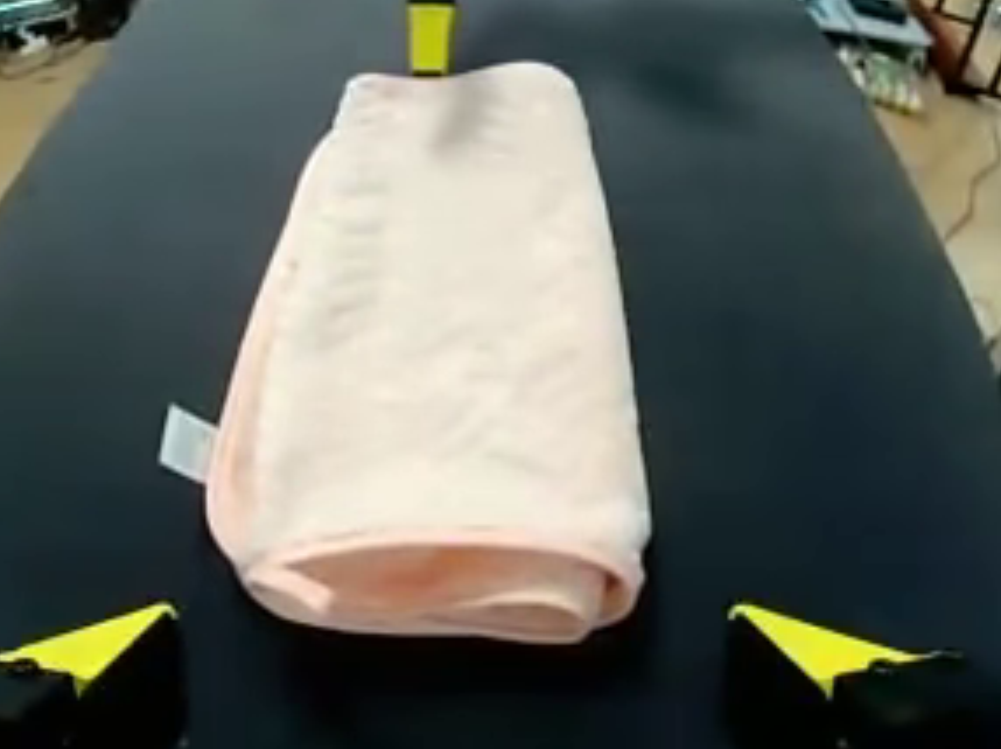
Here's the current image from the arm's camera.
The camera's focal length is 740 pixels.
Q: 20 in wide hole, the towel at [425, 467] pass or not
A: yes
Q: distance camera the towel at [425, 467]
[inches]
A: 11.4 in
